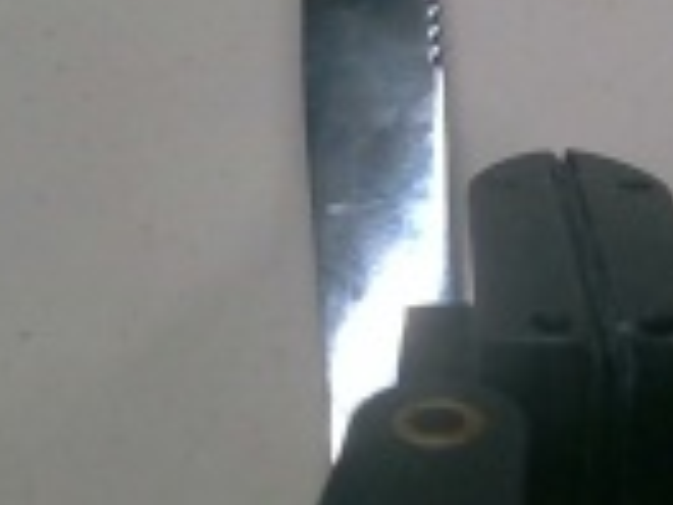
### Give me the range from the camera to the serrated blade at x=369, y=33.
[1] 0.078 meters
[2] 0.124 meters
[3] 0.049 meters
2

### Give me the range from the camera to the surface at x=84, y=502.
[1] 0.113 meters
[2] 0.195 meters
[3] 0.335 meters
1

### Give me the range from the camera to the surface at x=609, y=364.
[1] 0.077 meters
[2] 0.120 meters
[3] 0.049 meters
1

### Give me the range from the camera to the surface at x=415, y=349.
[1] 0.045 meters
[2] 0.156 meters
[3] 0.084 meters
3

